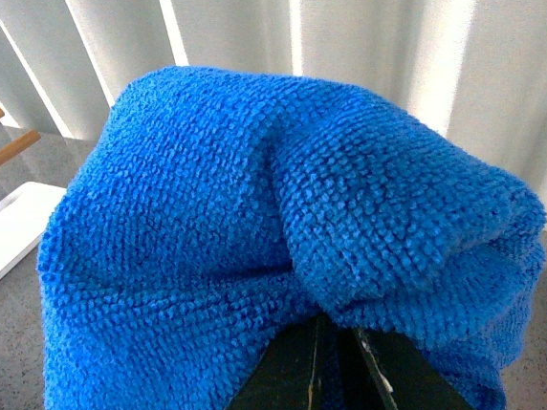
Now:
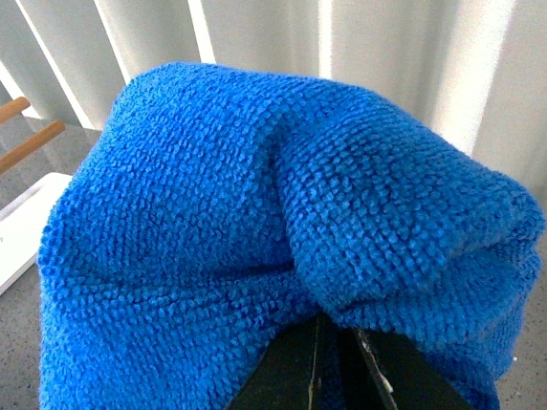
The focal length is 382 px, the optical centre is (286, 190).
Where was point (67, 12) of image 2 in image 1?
[42, 20]
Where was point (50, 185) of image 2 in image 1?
[27, 194]
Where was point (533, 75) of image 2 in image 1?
[500, 68]
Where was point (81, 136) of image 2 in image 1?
[61, 144]
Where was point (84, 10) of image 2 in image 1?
[59, 17]
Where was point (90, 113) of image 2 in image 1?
[68, 121]
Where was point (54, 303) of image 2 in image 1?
moved
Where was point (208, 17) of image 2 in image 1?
[181, 20]
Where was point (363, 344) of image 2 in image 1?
on the gripper
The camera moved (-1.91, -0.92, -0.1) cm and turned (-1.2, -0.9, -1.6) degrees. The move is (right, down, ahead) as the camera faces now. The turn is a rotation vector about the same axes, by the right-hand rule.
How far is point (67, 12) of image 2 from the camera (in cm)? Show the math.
Same point in image 1: (42, 20)
Lens distortion: small
Without the rotation = (42, 20) rotated by (1.2, 0.9, 1.6) degrees = (53, 5)
Disparity in x = 53 - 67 = -14 px
Pixels from centre = 53 - 286 = -233 px
Depth = (focal length * move right - pixels from centre * move ahead) / disparity = (382 * (-1.91) - (-233) * (-0.1)) / (-14) = (-729.62 - 23.3) / (-14) = -752.92 / (-14) = 53.8 cm
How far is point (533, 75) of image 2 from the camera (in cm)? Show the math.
Same point in image 1: (500, 68)
Lens distortion: small
Without the rotation = (500, 68) rotated by (1.2, 0.9, 1.6) degrees = (513, 64)
Disparity in x = 513 - 533 = -20 px
Pixels from centre = 513 - 286 = 227 px
Depth = (focal length * move right - pixels from centre * move ahead) / disparity = (382 * (-1.91) - 227 * (-0.1)) / (-20) = (-729.62 - (-22.7)) / (-20) = -706.92 / (-20) = 35.3 cm
